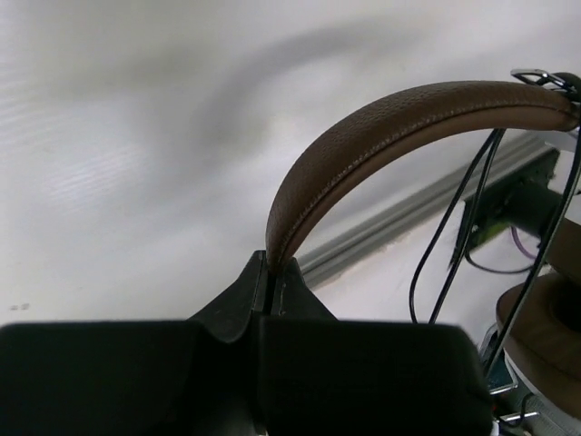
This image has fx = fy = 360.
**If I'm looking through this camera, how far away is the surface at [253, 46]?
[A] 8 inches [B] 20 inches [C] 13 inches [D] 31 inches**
[A] 8 inches

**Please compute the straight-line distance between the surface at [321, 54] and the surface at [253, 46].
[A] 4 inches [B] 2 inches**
[B] 2 inches

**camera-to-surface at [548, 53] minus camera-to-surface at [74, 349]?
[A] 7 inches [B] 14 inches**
[B] 14 inches

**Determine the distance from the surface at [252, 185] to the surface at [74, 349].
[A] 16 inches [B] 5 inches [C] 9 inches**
[C] 9 inches

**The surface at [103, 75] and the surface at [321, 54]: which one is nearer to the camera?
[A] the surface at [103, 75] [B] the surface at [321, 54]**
[A] the surface at [103, 75]

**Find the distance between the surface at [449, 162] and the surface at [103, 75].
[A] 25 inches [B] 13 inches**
[B] 13 inches

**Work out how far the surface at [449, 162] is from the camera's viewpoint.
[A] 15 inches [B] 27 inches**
[A] 15 inches

